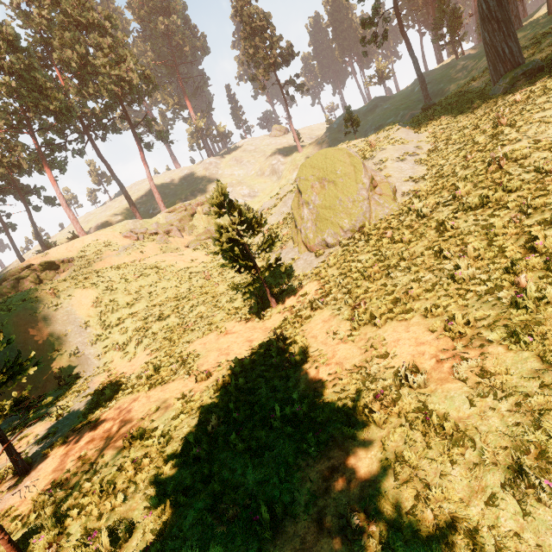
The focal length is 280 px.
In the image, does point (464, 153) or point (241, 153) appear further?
point (241, 153)

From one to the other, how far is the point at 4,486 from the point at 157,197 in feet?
144

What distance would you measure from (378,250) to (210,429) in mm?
9042

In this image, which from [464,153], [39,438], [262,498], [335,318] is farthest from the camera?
[464,153]

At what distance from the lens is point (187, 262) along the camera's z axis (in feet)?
72.5

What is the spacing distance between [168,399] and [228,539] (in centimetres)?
554

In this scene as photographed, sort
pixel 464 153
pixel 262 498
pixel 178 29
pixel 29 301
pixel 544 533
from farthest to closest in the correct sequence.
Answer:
pixel 178 29 → pixel 29 301 → pixel 464 153 → pixel 262 498 → pixel 544 533

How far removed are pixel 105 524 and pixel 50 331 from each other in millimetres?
16452

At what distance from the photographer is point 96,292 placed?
18.8 m

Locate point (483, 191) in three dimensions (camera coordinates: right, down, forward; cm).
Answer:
(700, -287, 932)

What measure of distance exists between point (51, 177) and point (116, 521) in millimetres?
42417

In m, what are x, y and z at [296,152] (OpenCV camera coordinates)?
(3.72, -22.74, 50.72)

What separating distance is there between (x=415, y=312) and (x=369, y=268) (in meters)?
3.25

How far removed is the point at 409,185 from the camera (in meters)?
14.5

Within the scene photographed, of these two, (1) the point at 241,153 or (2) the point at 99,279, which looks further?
(1) the point at 241,153

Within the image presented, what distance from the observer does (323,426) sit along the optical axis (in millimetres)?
5664

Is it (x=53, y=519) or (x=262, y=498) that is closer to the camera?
(x=262, y=498)

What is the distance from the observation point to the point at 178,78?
228 feet

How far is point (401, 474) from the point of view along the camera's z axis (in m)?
4.08

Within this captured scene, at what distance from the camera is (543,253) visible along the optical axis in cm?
641

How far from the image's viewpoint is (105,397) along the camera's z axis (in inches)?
452

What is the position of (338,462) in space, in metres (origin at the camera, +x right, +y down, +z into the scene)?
(1.10, 3.28, 4.85)

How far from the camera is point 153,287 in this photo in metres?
19.6
